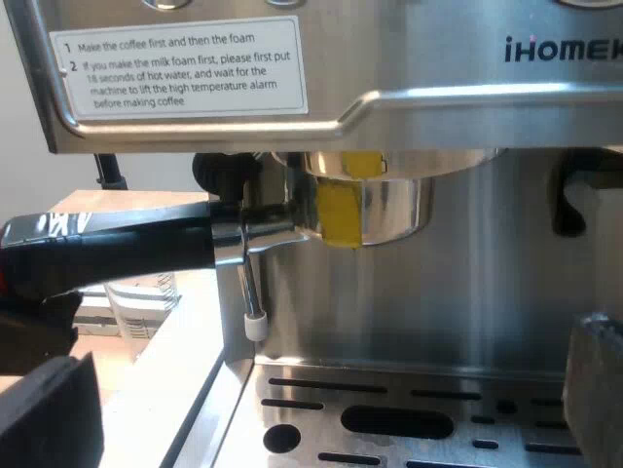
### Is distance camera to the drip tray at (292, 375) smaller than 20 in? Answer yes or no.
Yes.

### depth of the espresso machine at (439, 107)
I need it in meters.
0.155 m.

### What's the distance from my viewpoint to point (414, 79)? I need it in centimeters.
15.2 cm.

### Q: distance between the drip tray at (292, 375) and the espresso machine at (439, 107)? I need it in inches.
8.5 in.

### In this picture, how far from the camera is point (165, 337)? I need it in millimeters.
388 mm.

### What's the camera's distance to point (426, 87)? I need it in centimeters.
15.3 cm.

